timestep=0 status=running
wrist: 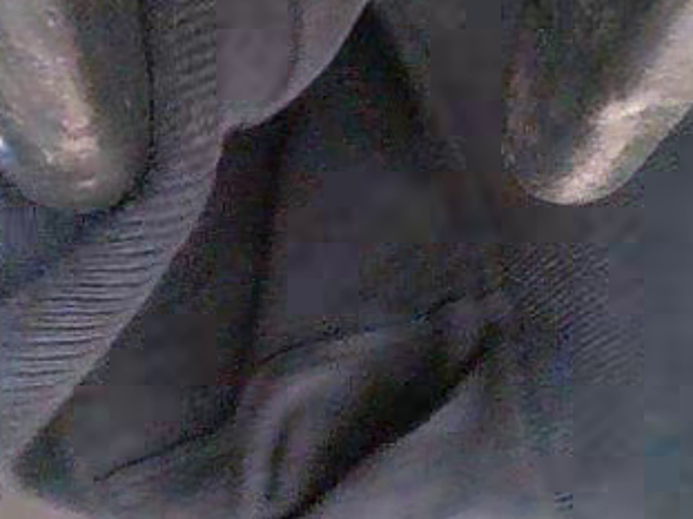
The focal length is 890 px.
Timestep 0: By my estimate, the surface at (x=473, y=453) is 17cm from the camera.
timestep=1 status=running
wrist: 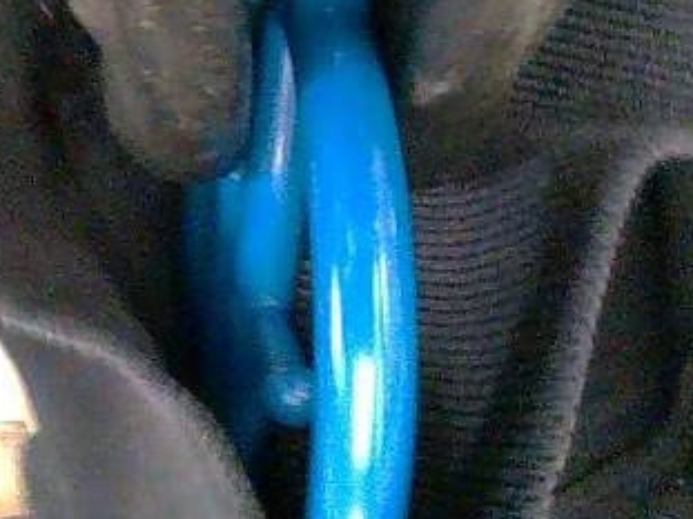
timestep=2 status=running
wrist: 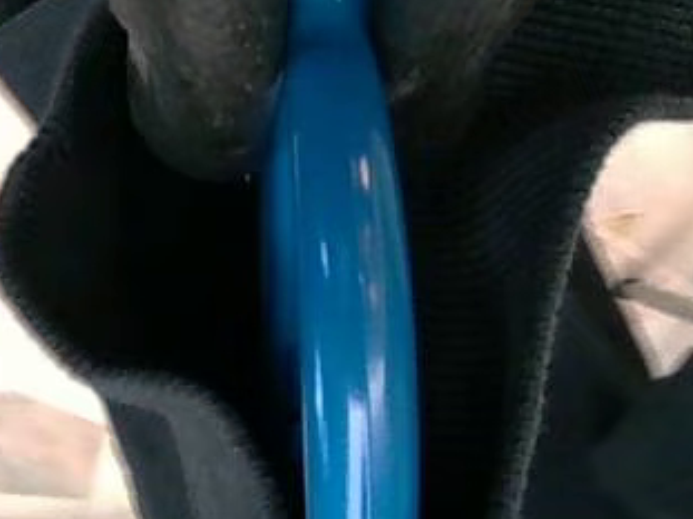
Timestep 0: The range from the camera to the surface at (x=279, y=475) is 18cm.
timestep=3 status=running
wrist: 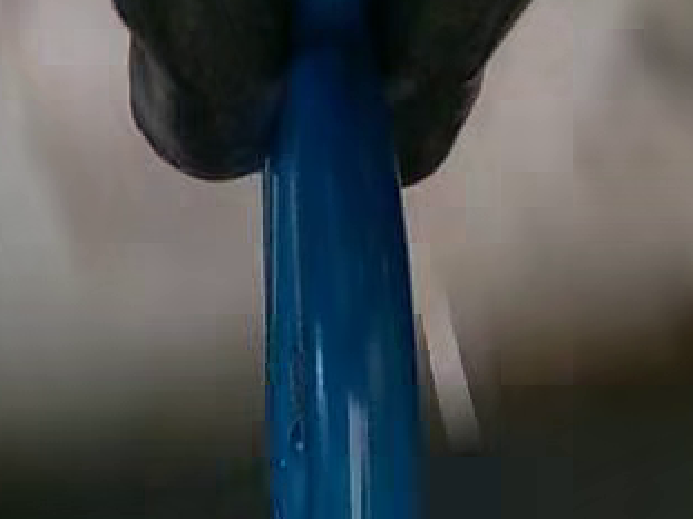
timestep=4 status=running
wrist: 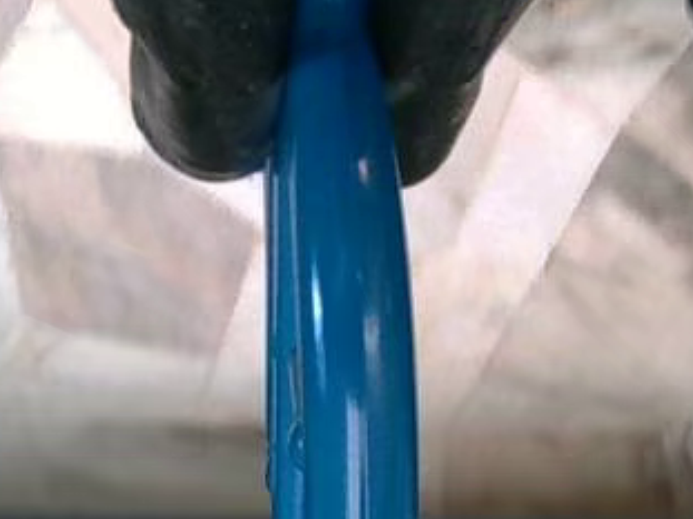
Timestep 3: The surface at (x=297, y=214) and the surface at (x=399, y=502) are 2cm apart.
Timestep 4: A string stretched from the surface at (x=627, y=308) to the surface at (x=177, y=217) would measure 52cm.
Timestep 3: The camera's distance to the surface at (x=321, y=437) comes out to 7cm.
